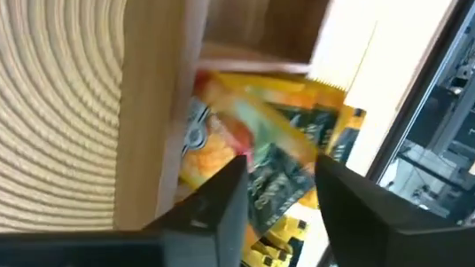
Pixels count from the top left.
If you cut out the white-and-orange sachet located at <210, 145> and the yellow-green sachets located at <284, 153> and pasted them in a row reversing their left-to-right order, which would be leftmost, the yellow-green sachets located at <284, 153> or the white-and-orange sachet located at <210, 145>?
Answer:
the yellow-green sachets
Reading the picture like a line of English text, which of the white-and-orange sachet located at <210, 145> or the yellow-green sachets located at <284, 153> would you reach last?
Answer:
the yellow-green sachets
